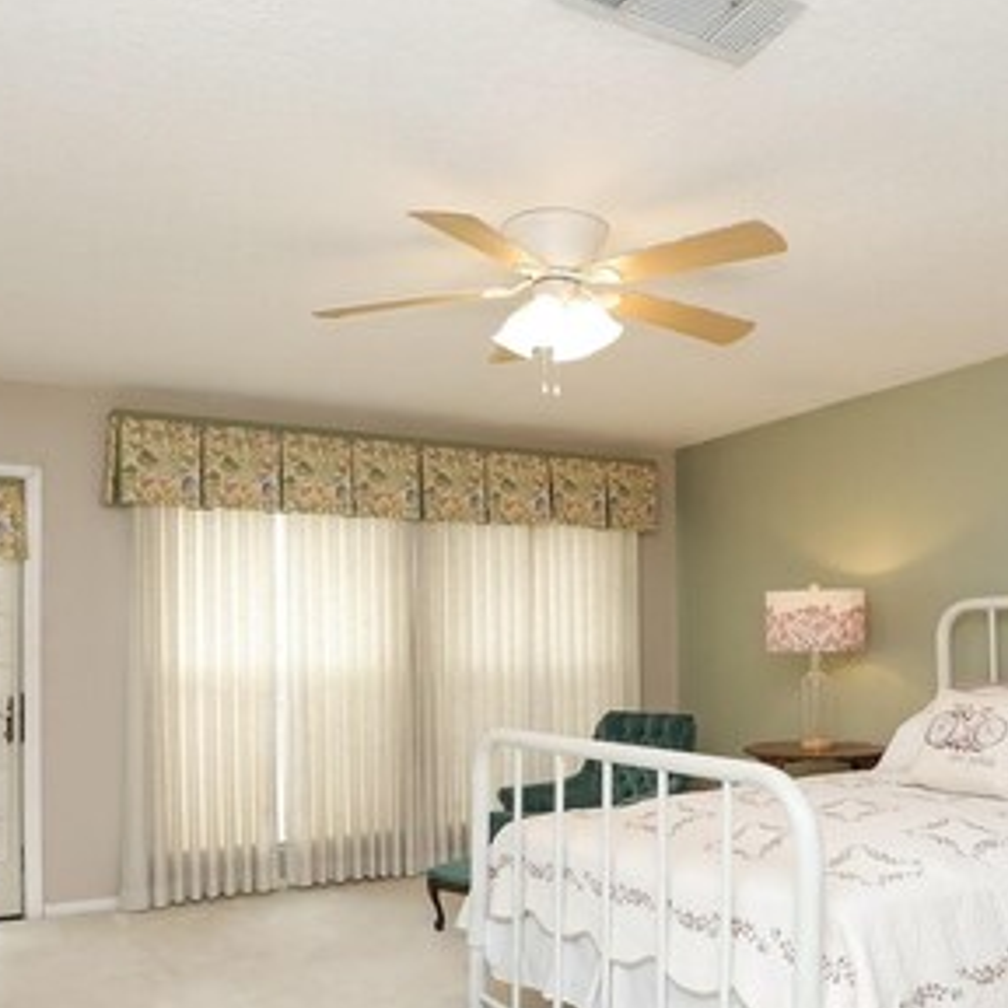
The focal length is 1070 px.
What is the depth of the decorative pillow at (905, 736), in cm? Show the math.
Edge pixels: (931, 704), (886, 776)
True size ~ 29.5 cm
Apparent size = sqrt((931 - 886)**2 + (776 - 704)**2) = 85 px
Distance from the camera = focal length * true size / apparent size = 1070 * 29.5 / 85 = 371.4 cm
